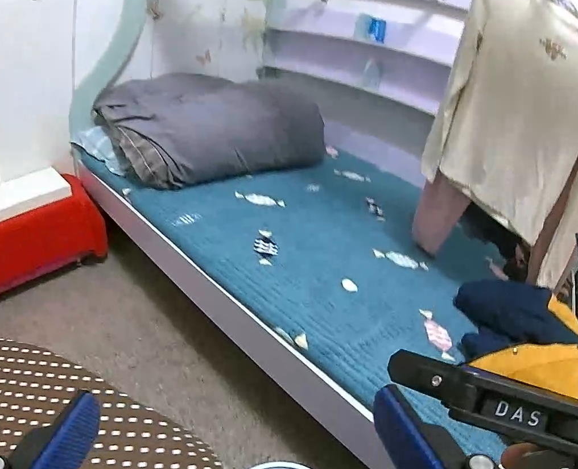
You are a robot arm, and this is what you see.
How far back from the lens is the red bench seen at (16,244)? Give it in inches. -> Looks like 40.5 in.
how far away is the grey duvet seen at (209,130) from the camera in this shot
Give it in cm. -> Roughly 118.5 cm from the viewpoint.
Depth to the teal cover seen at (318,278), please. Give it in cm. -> Approximately 87.7 cm.
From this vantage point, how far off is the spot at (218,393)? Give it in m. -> It's about 0.985 m away.
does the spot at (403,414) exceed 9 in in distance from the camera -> No
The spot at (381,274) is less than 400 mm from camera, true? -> No
